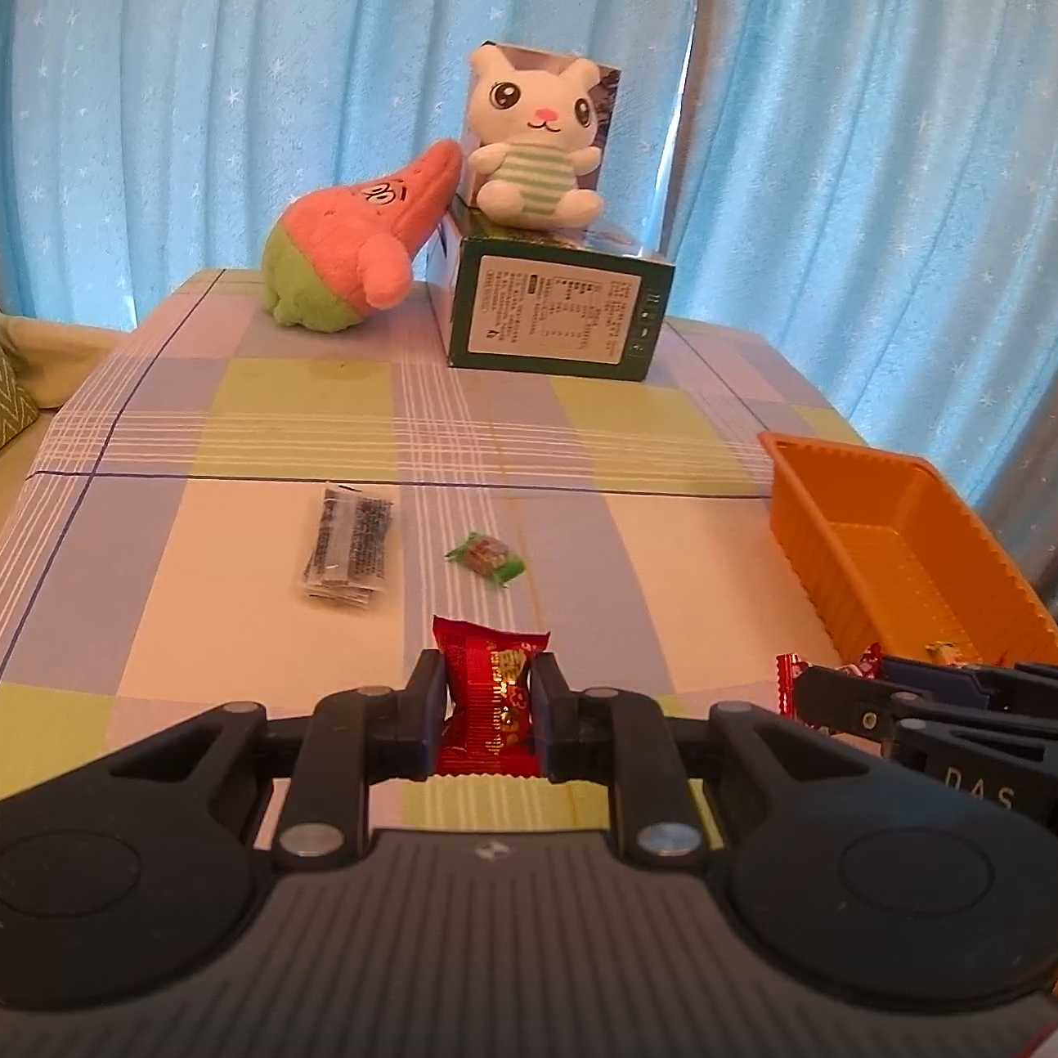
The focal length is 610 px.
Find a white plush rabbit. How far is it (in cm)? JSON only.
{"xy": [535, 147], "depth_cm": 46.4}
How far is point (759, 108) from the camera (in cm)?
66.8
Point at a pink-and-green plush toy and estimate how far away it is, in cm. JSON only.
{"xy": [360, 244], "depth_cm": 52.0}
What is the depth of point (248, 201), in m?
0.799
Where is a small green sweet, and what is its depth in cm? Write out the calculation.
Position in the image: (489, 558)
Edge pixels: (459, 543), (520, 574)
Span in the image = √((520 - 459)² + (574 - 543)²) = 68 px
Real span ≈ 4.1 cm
Depth = focal length × real span / span in the image = 610 × 4.1 / 68 = 36.8 cm
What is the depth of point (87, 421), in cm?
40.5
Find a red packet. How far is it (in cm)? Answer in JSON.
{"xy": [491, 696], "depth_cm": 14.2}
